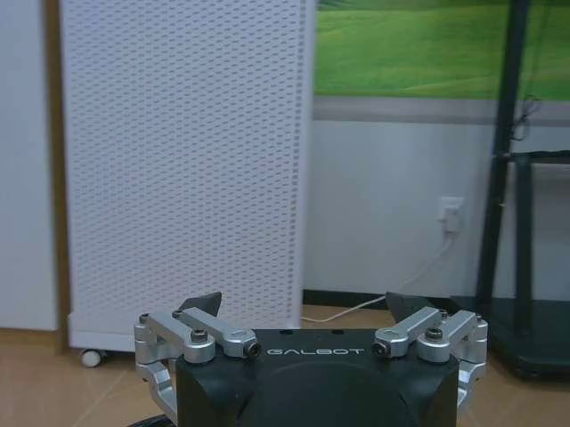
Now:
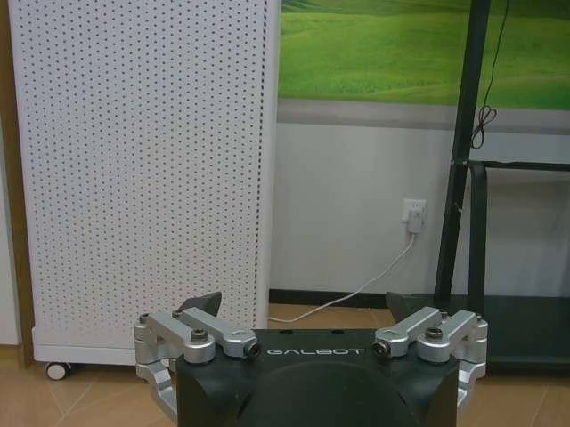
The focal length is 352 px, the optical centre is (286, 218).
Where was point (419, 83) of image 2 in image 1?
[454, 77]
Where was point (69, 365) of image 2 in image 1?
[103, 352]
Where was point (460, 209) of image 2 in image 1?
[502, 204]
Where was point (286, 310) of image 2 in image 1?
[319, 311]
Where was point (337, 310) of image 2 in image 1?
[370, 312]
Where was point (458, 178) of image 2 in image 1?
[499, 172]
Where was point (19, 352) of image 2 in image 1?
[56, 338]
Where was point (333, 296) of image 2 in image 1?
[366, 298]
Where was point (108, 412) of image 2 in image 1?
[140, 399]
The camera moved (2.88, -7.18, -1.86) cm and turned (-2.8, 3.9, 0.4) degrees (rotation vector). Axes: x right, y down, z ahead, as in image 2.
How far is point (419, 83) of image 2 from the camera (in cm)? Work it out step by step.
Match in image 1: (454, 77)
Lens distortion: small
With the camera's turn undone = (454, 77) rotated by (2.8, -3.9, -0.4) degrees = (428, 60)
Parallax in y = 60 - 83 = -23 px
Pixels from centre = 60 - 218 = -158 px
Depth = (focal length × move down - pixels from centre × move ahead) / parallax = (352 × (-7.18) - (-158) × (-1.86)) / (-23) = (-2527.36 - 293.88) / (-23) = -2821.24 / (-23) = 122.7 cm
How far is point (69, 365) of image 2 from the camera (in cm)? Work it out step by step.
Match in image 1: (103, 352)
Lens distortion: small
With the camera's turn undone = (103, 352) rotated by (2.8, -3.9, -0.4) degrees = (76, 339)
Parallax in y = 339 - 365 = -26 px
Pixels from centre = 339 - 218 = 121 px
Depth = (focal length × move down - pixels from centre × move ahead) / parallax = (352 × (-7.18) - 121 × (-1.86)) / (-26) = (-2527.36 - (-225.06)) / (-26) = -2302.3 / (-26) = 88.6 cm
